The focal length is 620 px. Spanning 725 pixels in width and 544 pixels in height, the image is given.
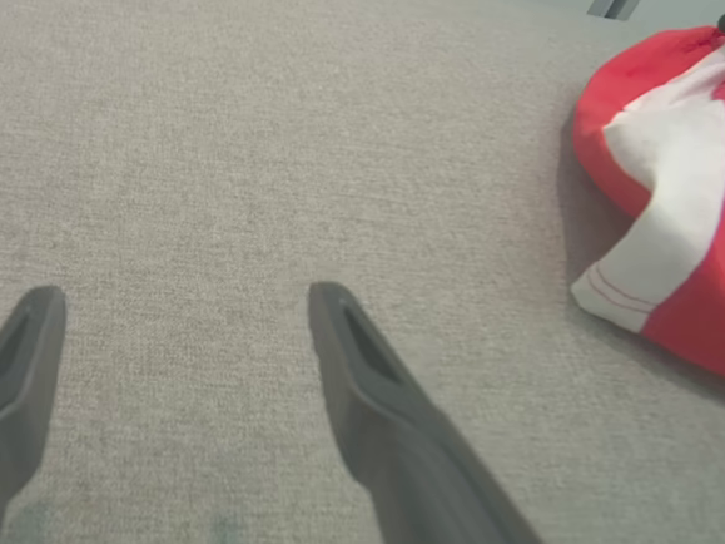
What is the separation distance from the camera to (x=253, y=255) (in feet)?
0.653

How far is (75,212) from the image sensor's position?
0.184m

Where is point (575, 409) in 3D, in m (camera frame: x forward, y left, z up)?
(0.212, -0.061, -0.040)

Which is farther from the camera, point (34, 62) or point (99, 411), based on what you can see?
point (34, 62)

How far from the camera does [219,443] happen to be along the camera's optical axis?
161 mm

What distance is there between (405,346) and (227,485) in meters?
0.070

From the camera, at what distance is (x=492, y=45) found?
1.227 feet

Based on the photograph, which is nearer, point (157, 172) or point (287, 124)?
point (157, 172)

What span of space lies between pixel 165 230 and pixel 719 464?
0.599ft

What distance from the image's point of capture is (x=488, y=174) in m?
0.270

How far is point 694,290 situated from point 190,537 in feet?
0.527

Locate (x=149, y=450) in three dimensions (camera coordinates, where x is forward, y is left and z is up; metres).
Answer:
(0.153, 0.053, -0.045)

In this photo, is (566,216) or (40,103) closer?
(40,103)

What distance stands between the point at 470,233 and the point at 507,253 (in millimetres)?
14

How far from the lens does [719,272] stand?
0.681ft

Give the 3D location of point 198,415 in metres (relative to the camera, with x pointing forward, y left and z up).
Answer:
(0.162, 0.043, -0.038)

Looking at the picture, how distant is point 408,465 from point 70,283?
130mm

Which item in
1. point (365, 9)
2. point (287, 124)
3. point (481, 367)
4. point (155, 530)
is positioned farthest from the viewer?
point (365, 9)

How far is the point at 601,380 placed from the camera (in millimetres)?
222

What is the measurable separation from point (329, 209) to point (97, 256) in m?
0.085

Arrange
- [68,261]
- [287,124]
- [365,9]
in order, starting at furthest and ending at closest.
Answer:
[365,9]
[287,124]
[68,261]

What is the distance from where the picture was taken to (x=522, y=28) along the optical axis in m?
0.416

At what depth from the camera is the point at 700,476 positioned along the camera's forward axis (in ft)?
0.711
